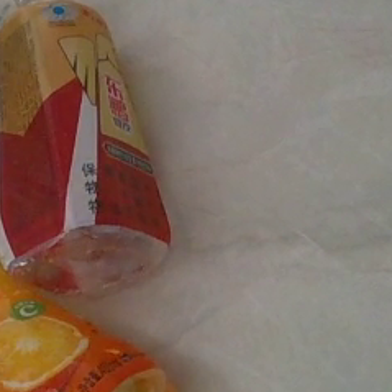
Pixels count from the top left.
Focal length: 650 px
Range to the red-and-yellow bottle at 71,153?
about 272 millimetres
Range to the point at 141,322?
about 304 millimetres
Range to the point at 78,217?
about 257 millimetres
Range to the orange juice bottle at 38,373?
about 249 millimetres
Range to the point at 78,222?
about 256 millimetres
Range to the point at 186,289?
about 299 millimetres
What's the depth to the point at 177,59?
about 344 millimetres
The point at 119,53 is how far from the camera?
about 366 millimetres
